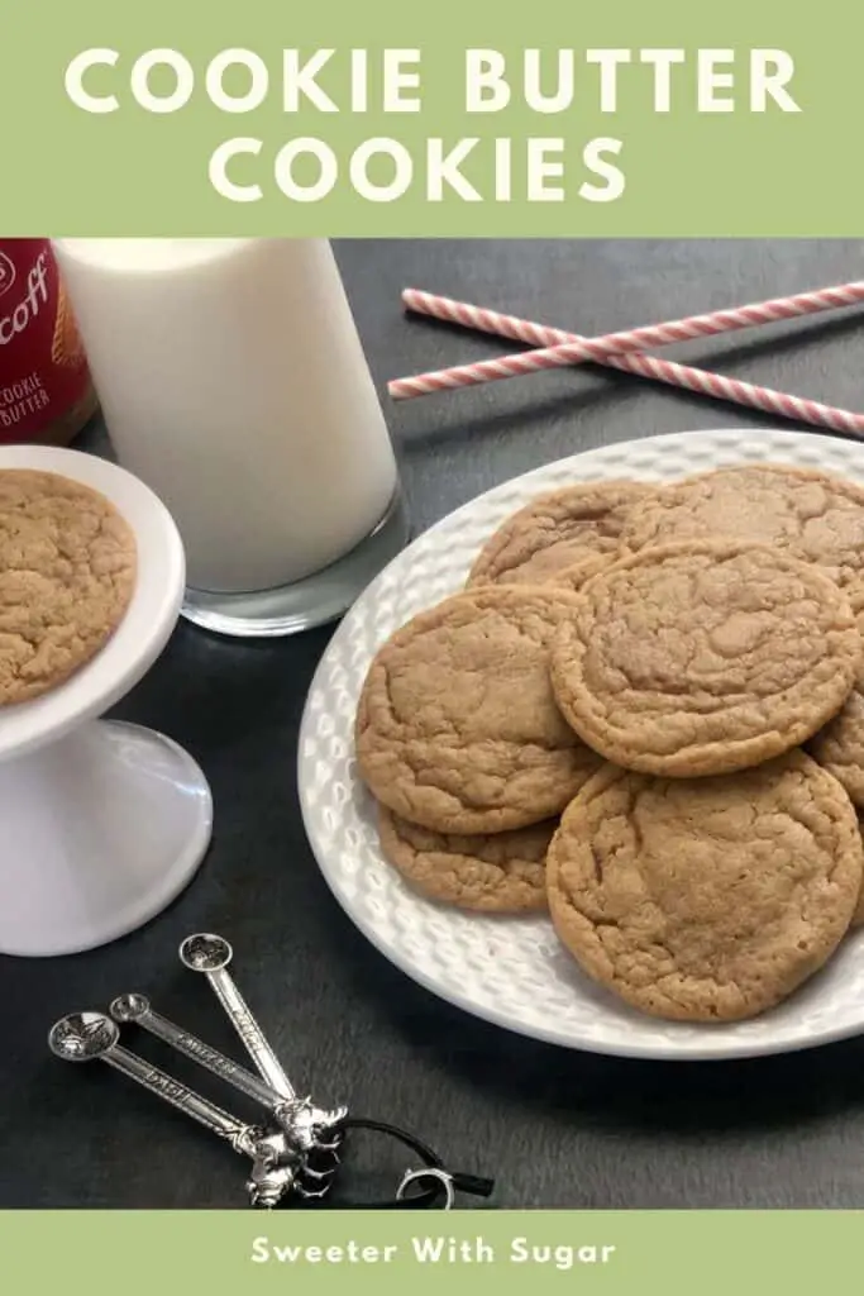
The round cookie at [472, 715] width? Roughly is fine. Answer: 6 cm.
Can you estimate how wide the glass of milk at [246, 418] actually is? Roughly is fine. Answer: 7 cm.
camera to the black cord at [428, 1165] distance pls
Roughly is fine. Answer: 54 cm.
